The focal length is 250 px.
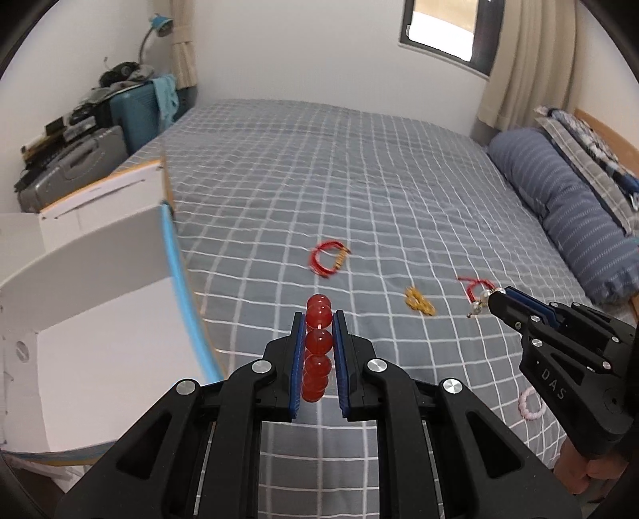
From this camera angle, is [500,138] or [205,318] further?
[500,138]

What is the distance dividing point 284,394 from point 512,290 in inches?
7.08

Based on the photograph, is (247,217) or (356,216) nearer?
(247,217)

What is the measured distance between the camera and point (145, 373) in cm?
21.3

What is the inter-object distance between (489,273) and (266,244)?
0.416 m

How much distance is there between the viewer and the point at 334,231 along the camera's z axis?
42.7 centimetres

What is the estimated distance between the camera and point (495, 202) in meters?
0.652

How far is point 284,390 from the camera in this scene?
0.221 ft

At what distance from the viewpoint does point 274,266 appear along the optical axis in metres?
0.351

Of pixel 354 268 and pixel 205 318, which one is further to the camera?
pixel 354 268

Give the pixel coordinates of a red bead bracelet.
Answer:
(318, 343)

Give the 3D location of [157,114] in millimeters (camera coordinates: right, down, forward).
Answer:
(-669, -617, 722)

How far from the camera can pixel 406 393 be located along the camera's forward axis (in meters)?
0.061

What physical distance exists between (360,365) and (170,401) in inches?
2.49

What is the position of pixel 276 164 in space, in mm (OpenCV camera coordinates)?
(-111, -262, 617)

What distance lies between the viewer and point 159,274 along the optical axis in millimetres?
296

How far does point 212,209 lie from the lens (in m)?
0.444

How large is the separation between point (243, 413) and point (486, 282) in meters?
0.450
